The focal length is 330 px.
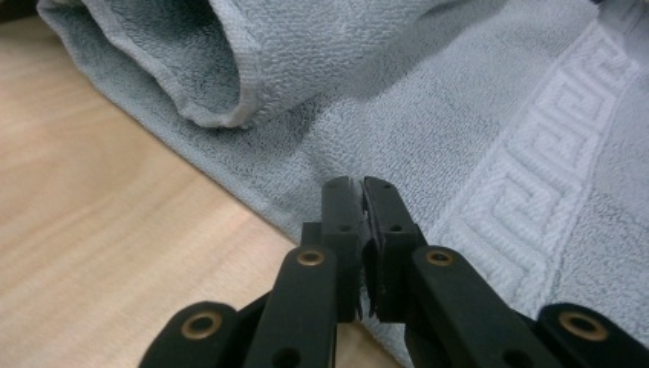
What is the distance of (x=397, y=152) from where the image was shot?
0.14 meters

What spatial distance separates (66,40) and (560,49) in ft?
0.92

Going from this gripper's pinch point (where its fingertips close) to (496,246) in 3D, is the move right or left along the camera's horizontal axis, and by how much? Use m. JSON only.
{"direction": "right", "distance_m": 0.052}

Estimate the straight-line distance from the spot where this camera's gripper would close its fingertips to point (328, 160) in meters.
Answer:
0.02

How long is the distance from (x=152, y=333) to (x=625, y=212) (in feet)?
0.66

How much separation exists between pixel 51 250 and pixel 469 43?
22.9 centimetres

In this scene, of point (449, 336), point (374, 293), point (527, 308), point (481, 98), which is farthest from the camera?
point (481, 98)

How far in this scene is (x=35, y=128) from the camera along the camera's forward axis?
0.12 metres

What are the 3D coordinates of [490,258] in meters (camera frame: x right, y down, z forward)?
(0.057, 0.025, 0.113)

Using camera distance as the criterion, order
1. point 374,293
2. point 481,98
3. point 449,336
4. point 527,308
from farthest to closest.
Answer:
point 481,98 > point 527,308 > point 374,293 > point 449,336

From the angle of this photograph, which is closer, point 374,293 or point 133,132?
point 374,293

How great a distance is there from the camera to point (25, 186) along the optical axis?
0.348 ft

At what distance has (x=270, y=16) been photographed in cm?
8.9

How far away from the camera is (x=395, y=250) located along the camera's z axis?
0.07 meters

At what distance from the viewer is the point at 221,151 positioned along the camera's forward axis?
4.39 inches

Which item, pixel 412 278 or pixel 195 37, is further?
pixel 195 37

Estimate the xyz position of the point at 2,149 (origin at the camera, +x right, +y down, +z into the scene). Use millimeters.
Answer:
(-108, -12, 110)

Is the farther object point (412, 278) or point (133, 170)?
point (133, 170)

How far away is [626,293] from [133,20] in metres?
0.20

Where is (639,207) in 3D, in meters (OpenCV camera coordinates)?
(0.152, 0.011, 0.159)

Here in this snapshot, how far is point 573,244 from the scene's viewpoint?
0.426 ft

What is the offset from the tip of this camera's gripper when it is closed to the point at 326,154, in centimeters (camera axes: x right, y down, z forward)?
(-0.9, -1.8, 0.1)

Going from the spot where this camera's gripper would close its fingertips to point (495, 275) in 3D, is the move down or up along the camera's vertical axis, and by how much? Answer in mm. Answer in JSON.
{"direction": "down", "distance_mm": 22}

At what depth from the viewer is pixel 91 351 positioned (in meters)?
0.09

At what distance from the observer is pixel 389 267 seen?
2.95 inches

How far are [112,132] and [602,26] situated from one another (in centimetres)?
34.4

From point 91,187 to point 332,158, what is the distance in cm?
8.2
